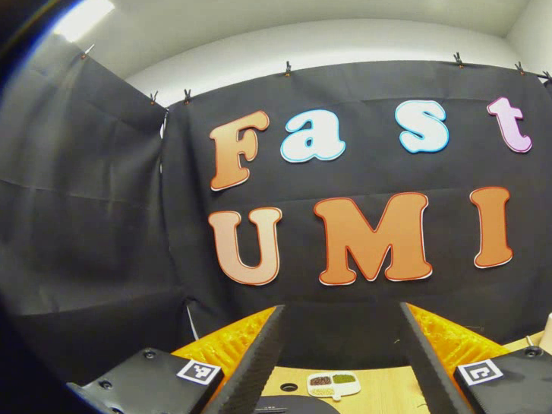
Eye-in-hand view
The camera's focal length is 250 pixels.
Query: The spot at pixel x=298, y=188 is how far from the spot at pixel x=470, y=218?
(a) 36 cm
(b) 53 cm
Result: (b)
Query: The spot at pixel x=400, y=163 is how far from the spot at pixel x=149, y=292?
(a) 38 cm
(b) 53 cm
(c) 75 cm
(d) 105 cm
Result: (d)
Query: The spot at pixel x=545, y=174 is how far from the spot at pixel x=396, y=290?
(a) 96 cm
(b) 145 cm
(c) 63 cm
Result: (c)
